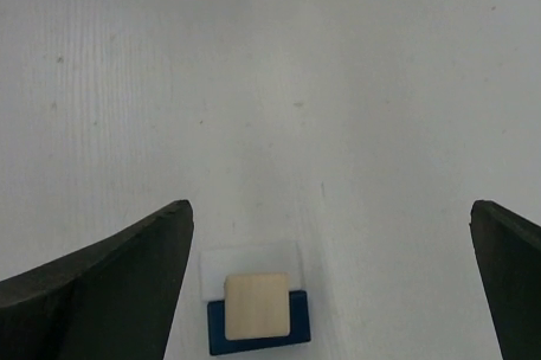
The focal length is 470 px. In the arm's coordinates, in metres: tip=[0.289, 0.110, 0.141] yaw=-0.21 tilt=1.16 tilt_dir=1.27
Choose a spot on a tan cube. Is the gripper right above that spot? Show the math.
Tan cube: pixel (257, 310)
Spot straight below the gripper: (287, 238)
Error right in the picture: about -0.019 m
Error up in the picture: about -0.039 m
Picture right, in the arm's axes = (cos(yaw), sin(yaw)) = (cos(-0.21), sin(-0.21)) = (0.978, -0.208)
Picture up, in the arm's axes = (-sin(yaw), cos(yaw)) = (0.208, 0.978)
Move = error right * picture right + error up * picture up = -0.019 * (0.978, -0.208) + (-0.039) * (0.208, 0.978) = (-0.027, -0.034) m
New position = tip + move = (0.289, 0.110) + (-0.027, -0.034) = (0.262, 0.076) m
Length of the move = sqrt((-0.027)^2 + (-0.034)^2) = 0.043 m
Lined up (within 0.02 m)? 0.043 >= 0.02, so no
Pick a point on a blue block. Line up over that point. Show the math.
Blue block: pixel (229, 348)
Spot straight below the gripper: (287, 238)
Error right in the picture: about -0.033 m
Error up in the picture: about -0.063 m
Picture right, in the arm's axes = (cos(yaw), sin(yaw)) = (cos(-0.21), sin(-0.21)) = (0.978, -0.208)
Picture up, in the arm's axes = (-sin(yaw), cos(yaw)) = (0.208, 0.978)
Move = error right * picture right + error up * picture up = -0.033 * (0.978, -0.208) + (-0.063) * (0.208, 0.978) = (-0.045, -0.055) m
New position = tip + move = (0.289, 0.110) + (-0.045, -0.055) = (0.244, 0.055) m
Length of the move = sqrt((-0.045)^2 + (-0.055)^2) = 0.071 m
Already lined up (within 0.02 m)? 0.071 >= 0.02, so no
